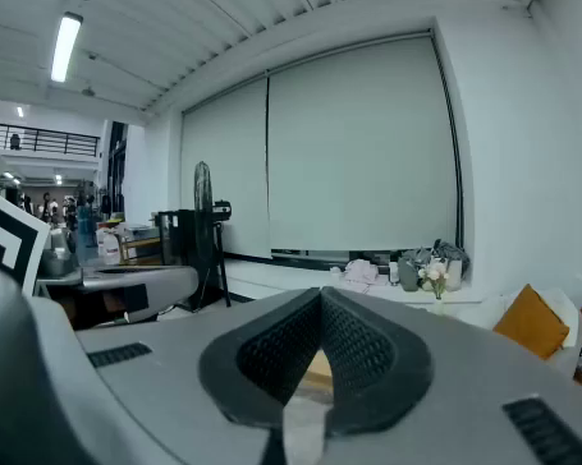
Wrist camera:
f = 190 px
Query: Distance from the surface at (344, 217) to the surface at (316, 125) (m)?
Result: ~0.800 meters
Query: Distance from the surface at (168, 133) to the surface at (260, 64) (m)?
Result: ~1.652 meters
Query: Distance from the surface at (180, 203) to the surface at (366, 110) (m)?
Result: ~2.593 meters
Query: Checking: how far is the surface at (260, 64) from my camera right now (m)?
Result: About 1.470 meters.
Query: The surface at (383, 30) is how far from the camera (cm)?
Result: Approximately 87.6 centimeters.
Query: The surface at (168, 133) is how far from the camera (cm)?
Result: It's about 230.9 centimeters away.
